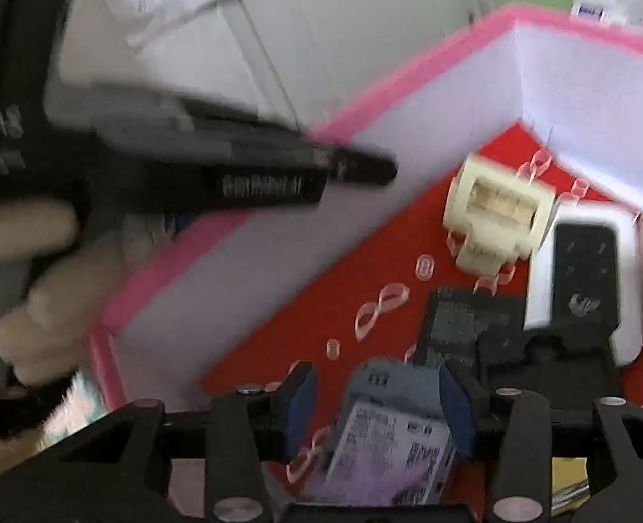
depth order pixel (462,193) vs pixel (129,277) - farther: pixel (462,193)
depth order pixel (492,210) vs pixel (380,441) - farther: pixel (492,210)
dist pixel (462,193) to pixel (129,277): 16 centimetres
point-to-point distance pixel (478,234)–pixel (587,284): 6 centimetres
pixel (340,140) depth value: 22 centimetres
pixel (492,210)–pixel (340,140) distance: 8 centimetres
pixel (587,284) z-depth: 20 centimetres
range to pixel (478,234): 22 centimetres
